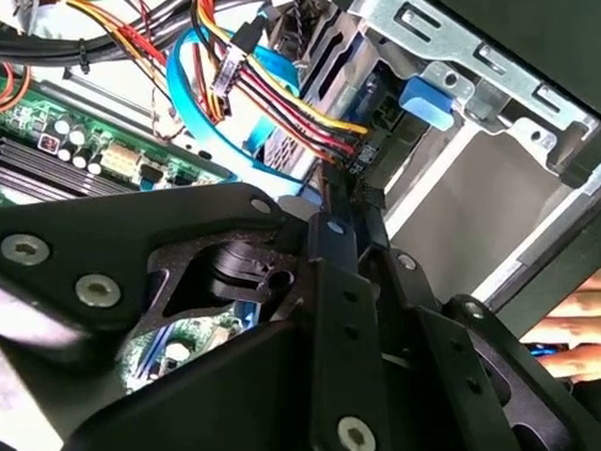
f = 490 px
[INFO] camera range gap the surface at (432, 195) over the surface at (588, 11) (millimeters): 156
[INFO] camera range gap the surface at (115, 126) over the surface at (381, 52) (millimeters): 147
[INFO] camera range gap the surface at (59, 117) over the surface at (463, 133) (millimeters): 133
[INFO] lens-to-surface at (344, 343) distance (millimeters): 80
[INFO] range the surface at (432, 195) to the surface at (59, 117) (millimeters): 224
